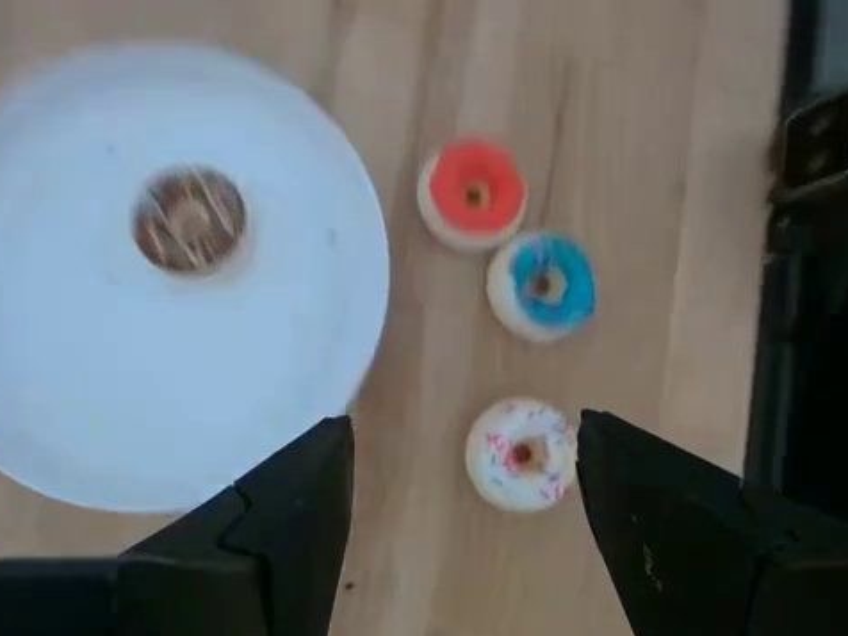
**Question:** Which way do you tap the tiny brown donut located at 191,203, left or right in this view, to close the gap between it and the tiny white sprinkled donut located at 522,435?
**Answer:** right

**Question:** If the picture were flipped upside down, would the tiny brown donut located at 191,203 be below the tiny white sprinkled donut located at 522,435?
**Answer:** yes

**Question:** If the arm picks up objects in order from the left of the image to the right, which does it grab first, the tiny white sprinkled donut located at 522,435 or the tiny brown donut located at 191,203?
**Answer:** the tiny brown donut

